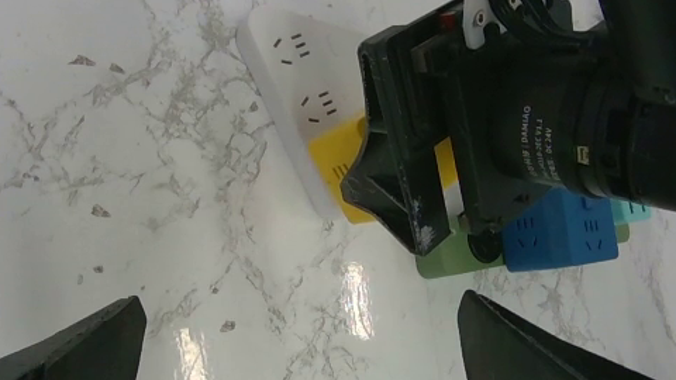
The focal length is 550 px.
distance, fingertips to the yellow block = 193mm.
